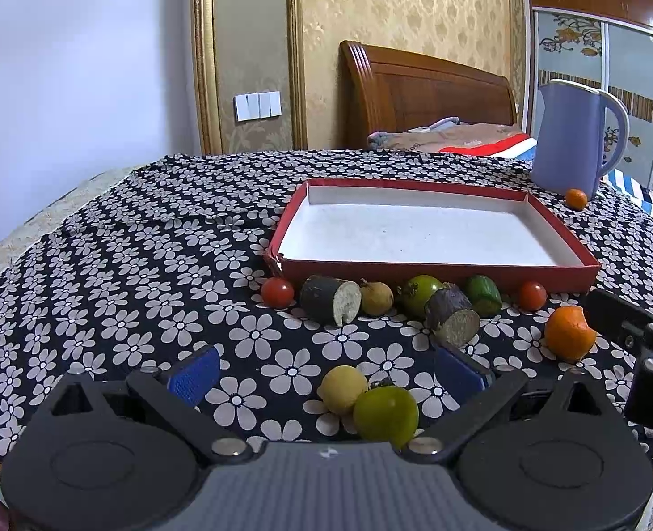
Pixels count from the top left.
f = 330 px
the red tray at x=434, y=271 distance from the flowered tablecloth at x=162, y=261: 11.0 inches
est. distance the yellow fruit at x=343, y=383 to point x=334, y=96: 52.8 inches
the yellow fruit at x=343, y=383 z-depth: 7.0 inches
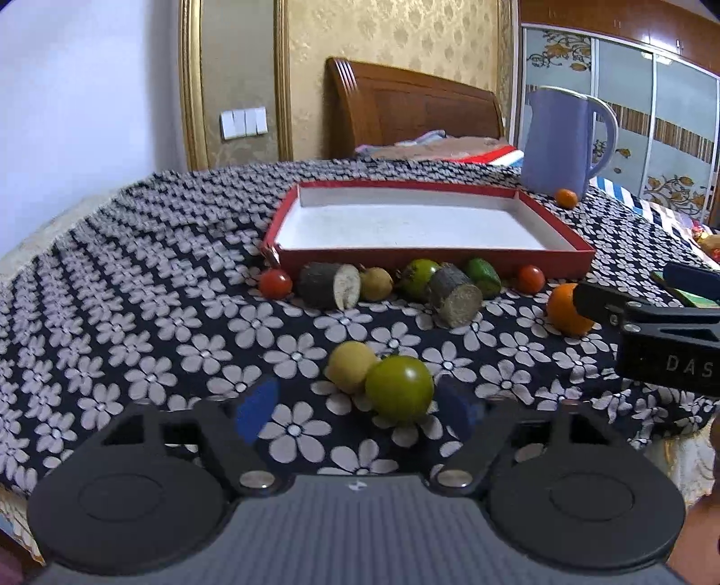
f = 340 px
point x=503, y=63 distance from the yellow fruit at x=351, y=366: 125.6 inches
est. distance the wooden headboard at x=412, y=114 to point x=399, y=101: 4.5 inches
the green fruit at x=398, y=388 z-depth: 6.1 inches
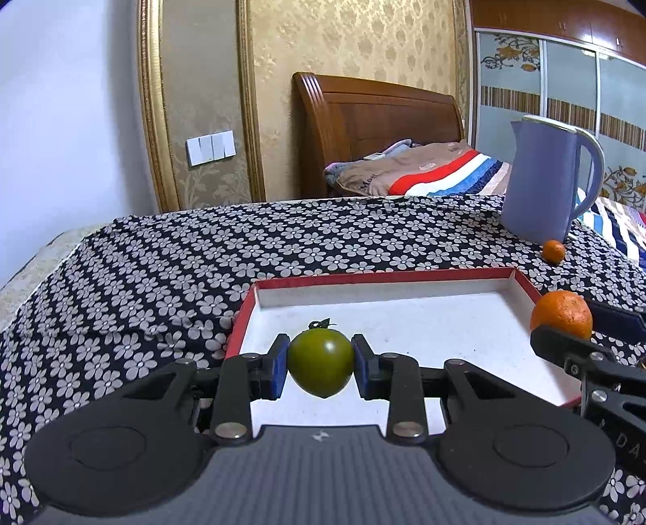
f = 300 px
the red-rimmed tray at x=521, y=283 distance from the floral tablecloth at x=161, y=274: 19.2 inches
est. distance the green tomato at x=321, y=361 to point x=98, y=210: 38.1 inches
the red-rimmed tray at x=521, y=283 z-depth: 12.1 inches
